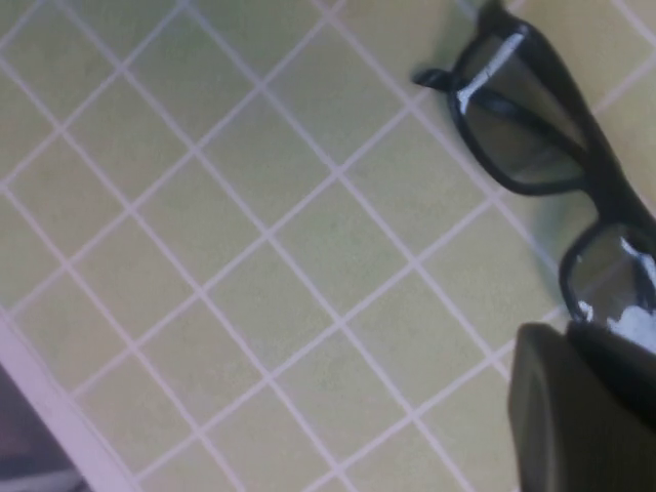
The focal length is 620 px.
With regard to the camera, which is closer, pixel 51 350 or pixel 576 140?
pixel 576 140

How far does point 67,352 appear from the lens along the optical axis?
27.9cm

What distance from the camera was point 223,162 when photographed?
0.260 m

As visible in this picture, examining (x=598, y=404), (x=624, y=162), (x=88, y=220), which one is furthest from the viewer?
(x=88, y=220)

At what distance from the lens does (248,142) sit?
0.844 feet

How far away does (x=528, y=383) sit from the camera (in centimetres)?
10.9

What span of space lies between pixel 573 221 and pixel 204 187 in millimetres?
148

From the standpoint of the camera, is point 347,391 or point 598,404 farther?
point 347,391

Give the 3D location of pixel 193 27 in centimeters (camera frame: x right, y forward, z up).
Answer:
(-5.5, 25.8, 9.6)

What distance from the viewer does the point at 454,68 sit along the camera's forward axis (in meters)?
0.241

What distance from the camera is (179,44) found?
0.852 ft

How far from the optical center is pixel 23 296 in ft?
0.922

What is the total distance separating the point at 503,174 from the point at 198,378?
15.3 cm

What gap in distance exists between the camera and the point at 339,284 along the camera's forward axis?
10.03 inches

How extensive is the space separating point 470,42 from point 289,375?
15.1cm

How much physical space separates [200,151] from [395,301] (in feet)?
0.337

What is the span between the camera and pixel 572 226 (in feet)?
0.783

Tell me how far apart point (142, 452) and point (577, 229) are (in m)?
0.205

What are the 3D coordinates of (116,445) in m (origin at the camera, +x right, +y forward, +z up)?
(-0.093, 0.279, -0.083)

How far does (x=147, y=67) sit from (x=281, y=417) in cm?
15.8

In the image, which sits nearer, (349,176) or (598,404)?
(598,404)

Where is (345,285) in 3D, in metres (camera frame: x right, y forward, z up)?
(0.008, 0.254, -0.011)

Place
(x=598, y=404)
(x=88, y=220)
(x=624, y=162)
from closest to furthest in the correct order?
1. (x=598, y=404)
2. (x=624, y=162)
3. (x=88, y=220)
